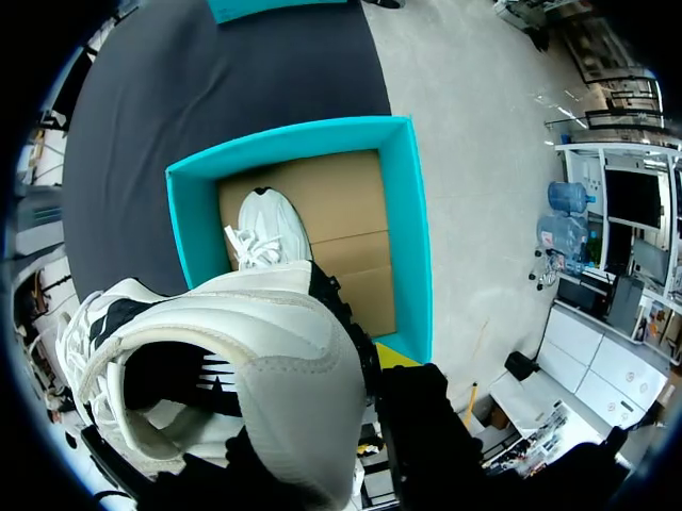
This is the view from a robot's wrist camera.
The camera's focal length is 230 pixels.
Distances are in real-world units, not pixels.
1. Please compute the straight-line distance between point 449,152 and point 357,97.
1075 millimeters.
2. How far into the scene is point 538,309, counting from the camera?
1720 millimeters.
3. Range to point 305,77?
291 millimeters.
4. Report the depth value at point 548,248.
1424 millimeters.
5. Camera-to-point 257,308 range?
78 millimeters.
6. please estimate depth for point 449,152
1164 millimeters.
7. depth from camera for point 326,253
375 millimeters.
